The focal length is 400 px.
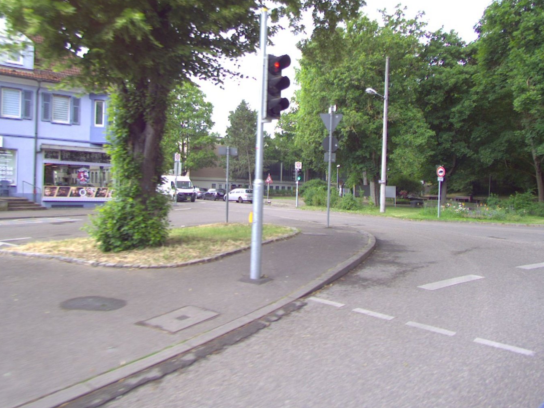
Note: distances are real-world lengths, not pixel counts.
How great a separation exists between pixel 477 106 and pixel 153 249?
35.9 metres

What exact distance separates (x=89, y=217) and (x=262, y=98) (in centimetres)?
462

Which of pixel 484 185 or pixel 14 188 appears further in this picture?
pixel 484 185

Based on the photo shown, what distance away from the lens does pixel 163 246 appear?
806cm

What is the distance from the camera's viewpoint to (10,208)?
19827mm

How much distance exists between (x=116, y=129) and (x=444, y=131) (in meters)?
31.5

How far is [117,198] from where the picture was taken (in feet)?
26.9

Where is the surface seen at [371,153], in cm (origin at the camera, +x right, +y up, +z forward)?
(855, 423, 3541)

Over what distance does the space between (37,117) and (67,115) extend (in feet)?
5.52

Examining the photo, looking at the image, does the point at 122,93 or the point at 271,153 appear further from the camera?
the point at 271,153

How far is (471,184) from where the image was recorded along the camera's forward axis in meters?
60.3

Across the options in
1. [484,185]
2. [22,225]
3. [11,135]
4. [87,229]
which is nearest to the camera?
[87,229]

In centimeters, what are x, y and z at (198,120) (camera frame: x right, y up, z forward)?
(-1106, 1215, 5975)

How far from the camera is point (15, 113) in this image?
72.0 feet

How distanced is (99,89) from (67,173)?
91.5 feet

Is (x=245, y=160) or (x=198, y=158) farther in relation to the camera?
(x=198, y=158)

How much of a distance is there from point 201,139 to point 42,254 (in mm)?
54225

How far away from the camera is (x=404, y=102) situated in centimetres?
3283

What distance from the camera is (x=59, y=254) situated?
25.3ft

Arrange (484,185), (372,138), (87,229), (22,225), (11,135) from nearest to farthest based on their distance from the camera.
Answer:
(87,229) < (22,225) < (11,135) < (372,138) < (484,185)

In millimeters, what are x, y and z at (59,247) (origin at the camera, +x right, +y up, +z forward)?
(-4628, -906, 8520)

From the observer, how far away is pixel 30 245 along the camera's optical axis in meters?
8.92

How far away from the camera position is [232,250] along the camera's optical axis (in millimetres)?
7840
